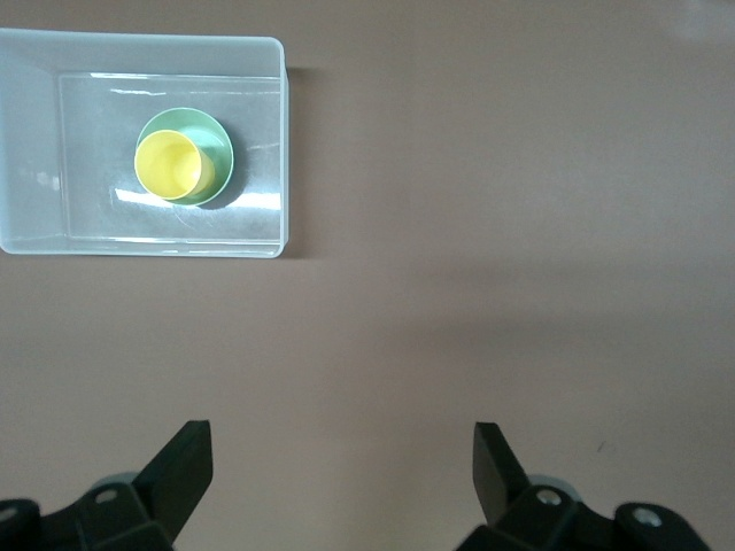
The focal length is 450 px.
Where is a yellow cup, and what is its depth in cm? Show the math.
Location: (175, 169)
Opposite edges: (143, 139), (197, 193)
Span in pixels = sqrt((197 - 143)^2 + (193 - 139)^2) = 76 px
Actual span ≈ 8.6 cm
Depth = focal length * actual span / span in pixels = 450 * 8.6 / 76 = 50.9 cm
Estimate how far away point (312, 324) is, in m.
0.618
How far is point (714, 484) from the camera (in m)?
0.668
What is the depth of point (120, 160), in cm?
58.6
